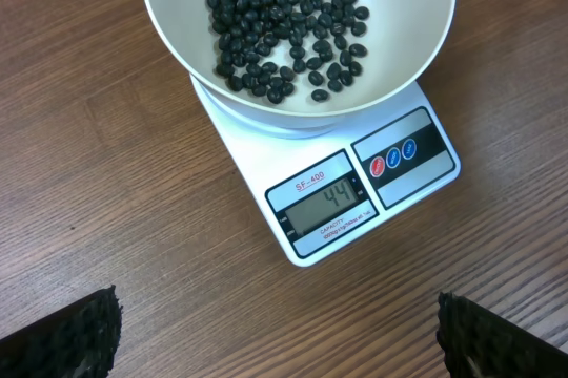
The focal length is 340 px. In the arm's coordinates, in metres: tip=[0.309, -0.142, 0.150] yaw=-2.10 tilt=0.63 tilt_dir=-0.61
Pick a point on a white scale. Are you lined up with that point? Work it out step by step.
White scale: pixel (329, 205)
Spot straight below the gripper: (273, 271)
Gap right in the picture ≈ 0.039 m
Gap up in the picture ≈ 0.047 m
Picture right, in the arm's axes = (cos(yaw), sin(yaw)) = (cos(-2.10), sin(-2.10)) = (-0.505, -0.863)
Picture up, in the arm's axes = (-sin(yaw), cos(yaw)) = (0.863, -0.505)
Move = gap right × picture right + gap up × picture up = 0.039 × (-0.505, -0.863) + 0.047 × (0.863, -0.505) = (0.021, -0.057) m
Target = tip + move = (0.309, -0.142) + (0.021, -0.057) = (0.330, -0.199) m
Length of the move = √(0.021² + (-0.057)²) = 0.061 m
Lined up (within 0.02 m)? 0.061 ≥ 0.02, so no
